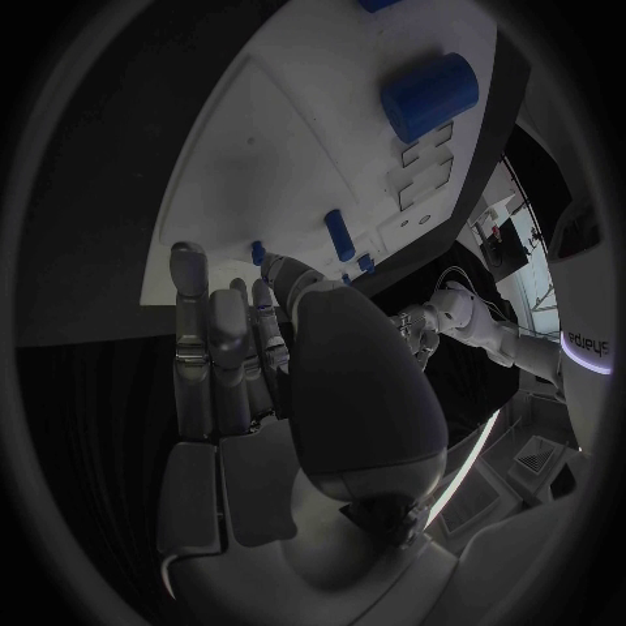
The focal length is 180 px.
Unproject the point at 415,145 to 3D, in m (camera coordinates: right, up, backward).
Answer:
(0.086, 0.107, -0.101)

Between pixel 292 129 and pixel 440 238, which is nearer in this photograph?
pixel 292 129

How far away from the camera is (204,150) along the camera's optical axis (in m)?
0.066

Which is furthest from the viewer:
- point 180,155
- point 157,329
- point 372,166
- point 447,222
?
point 447,222

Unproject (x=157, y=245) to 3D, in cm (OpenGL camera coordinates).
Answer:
(-12.1, 4.3, -10.7)

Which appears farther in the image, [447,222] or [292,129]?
[447,222]

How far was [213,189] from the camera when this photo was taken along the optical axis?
0.283 feet

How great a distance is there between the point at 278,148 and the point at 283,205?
4.3cm

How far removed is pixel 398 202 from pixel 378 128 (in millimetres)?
83

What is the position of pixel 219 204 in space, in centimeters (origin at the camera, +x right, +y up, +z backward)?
(-5.7, 5.6, -9.7)

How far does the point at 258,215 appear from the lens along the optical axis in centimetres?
12.4

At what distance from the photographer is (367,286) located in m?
0.559

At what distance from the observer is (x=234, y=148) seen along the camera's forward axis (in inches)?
2.84

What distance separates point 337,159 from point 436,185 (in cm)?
12.7

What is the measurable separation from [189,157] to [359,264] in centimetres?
27.7

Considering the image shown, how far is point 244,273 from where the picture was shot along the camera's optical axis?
0.666 ft

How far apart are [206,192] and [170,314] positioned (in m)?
0.203

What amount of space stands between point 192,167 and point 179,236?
4.6cm

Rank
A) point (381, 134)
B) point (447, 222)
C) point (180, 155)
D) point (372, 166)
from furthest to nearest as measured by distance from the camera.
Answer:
point (447, 222) → point (372, 166) → point (381, 134) → point (180, 155)

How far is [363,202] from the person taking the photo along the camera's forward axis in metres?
0.165

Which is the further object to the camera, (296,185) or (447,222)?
(447,222)

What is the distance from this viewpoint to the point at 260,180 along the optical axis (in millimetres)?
99

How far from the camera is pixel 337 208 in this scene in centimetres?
15.3
